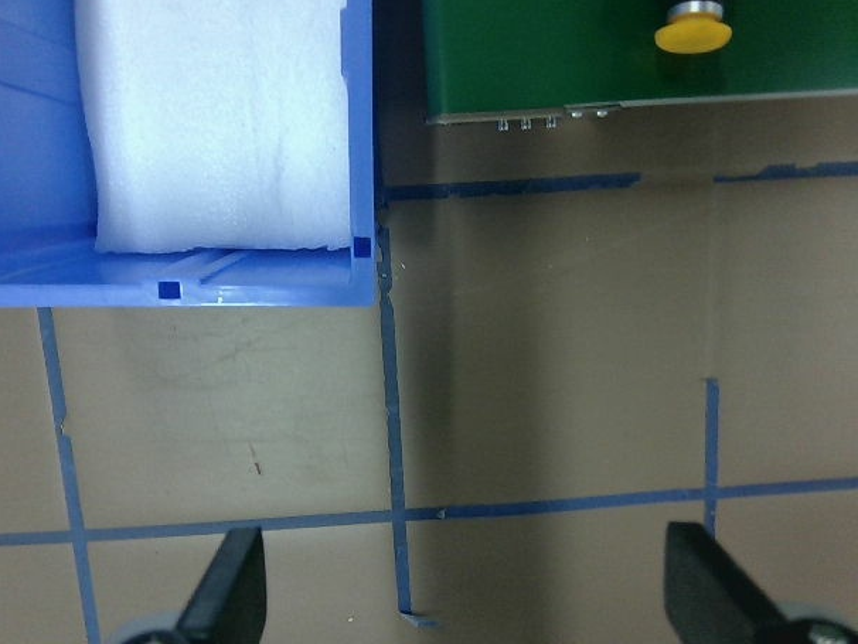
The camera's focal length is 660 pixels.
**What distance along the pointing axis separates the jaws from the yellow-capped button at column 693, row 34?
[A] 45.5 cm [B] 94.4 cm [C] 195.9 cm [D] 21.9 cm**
[D] 21.9 cm

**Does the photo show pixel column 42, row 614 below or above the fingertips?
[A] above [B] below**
[B] below

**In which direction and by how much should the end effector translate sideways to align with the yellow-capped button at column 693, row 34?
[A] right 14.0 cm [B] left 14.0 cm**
[A] right 14.0 cm

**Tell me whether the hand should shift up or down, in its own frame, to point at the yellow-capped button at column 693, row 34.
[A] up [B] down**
[A] up

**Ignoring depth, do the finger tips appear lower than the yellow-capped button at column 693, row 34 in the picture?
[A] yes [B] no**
[A] yes

